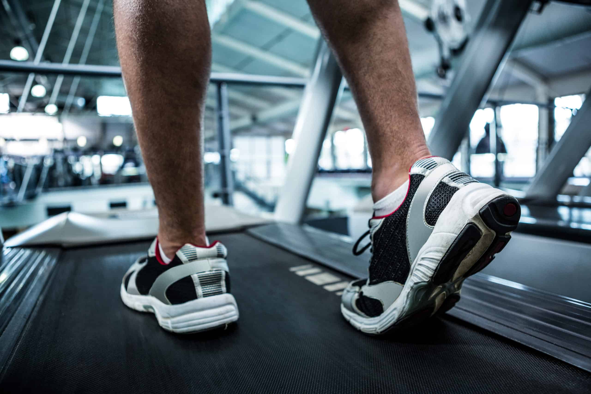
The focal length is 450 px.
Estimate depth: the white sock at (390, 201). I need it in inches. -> about 23.7in
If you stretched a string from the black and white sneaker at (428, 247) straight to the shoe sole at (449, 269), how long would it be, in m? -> about 0.034m
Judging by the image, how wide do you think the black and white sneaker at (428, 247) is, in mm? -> about 122mm
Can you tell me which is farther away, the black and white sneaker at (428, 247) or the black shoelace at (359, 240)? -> the black shoelace
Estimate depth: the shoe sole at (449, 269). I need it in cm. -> about 52.8cm
